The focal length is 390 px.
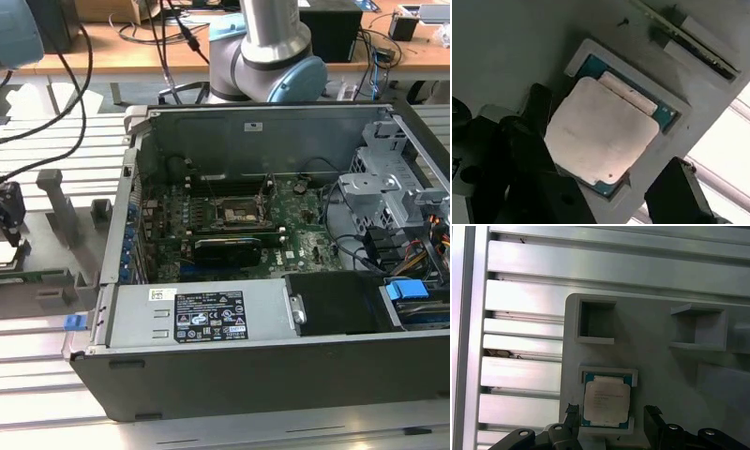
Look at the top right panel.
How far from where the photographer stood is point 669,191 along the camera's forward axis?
14.6cm

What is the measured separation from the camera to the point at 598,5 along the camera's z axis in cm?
16.9

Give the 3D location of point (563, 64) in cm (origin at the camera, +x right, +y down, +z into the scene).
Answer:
(-1.7, -2.1, 17.7)

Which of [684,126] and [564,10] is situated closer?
[564,10]

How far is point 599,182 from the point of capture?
7.30 inches

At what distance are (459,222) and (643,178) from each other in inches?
4.07

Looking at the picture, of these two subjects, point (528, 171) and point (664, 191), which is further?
point (664, 191)

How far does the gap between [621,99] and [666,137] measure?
2.8 cm

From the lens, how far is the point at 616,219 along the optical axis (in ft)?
0.681

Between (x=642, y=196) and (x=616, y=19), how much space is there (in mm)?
91

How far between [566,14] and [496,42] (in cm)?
3.3

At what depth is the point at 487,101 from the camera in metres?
0.181

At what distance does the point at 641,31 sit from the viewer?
0.173m

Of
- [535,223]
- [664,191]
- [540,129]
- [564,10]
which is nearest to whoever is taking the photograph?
[535,223]

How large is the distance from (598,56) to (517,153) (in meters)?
0.072

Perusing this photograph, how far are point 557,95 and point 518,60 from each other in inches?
0.93

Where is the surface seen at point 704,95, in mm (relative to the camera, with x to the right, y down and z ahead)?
(48, -7, 184)

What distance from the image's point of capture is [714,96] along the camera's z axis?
0.184 metres

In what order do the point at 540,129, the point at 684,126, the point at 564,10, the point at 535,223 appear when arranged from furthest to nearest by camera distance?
the point at 684,126
the point at 564,10
the point at 540,129
the point at 535,223

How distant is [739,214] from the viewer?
0.218 metres

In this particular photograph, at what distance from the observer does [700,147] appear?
0.658 feet

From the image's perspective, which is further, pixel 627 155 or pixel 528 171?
pixel 627 155

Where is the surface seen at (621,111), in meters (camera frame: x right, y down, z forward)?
(0.009, 0.000, 0.170)
